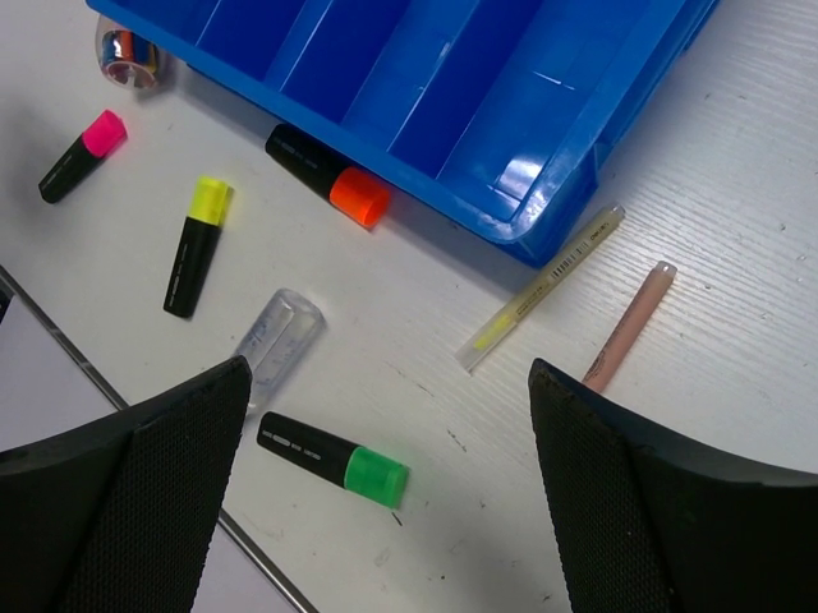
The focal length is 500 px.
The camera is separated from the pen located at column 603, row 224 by 25.7cm.
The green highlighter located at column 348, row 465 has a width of 2.6cm.
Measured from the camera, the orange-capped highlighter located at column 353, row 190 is 31.0cm away.
